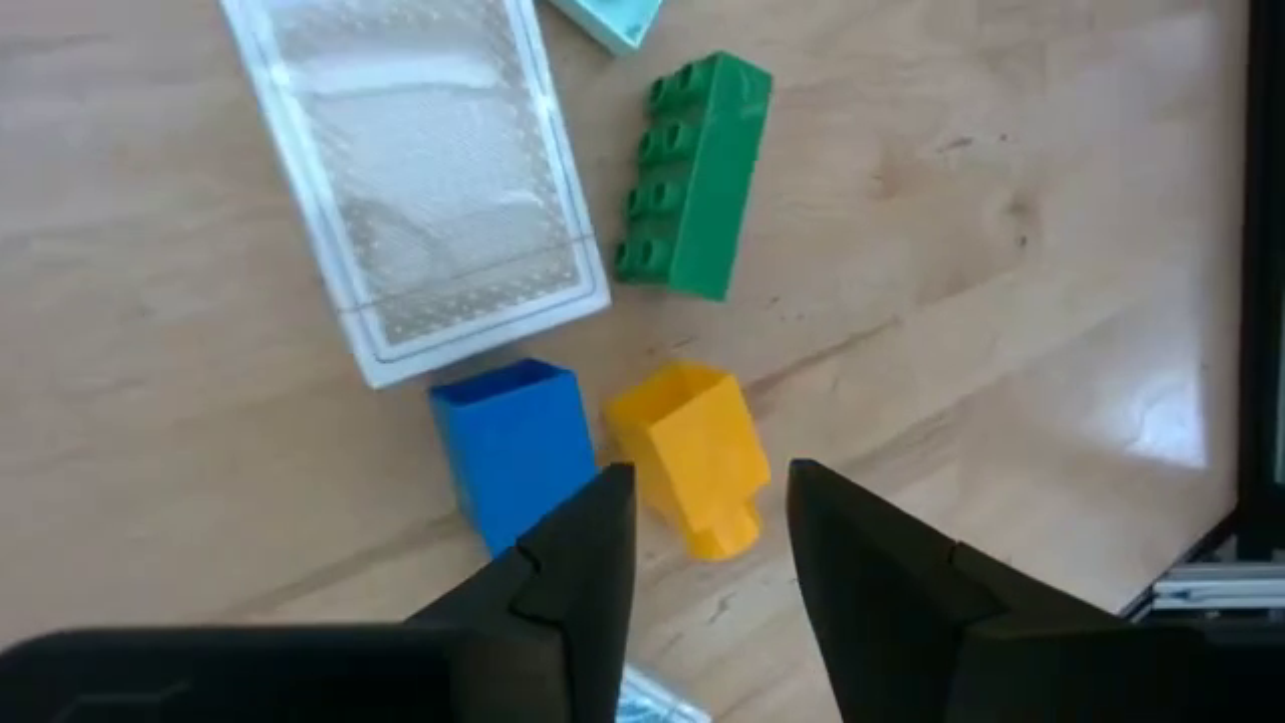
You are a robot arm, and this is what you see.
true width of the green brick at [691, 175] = 3.4 cm.
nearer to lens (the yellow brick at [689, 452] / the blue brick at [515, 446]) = The blue brick.
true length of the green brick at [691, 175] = 6.3 cm.
